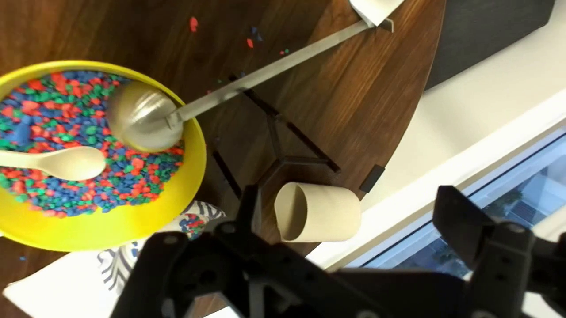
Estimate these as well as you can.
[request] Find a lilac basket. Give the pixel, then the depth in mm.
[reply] I can't see the lilac basket here.
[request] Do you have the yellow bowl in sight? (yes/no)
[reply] Yes
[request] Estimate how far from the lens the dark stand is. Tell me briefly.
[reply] Close to 306 mm.
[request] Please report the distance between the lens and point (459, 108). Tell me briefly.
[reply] The camera is 1105 mm from point (459, 108).
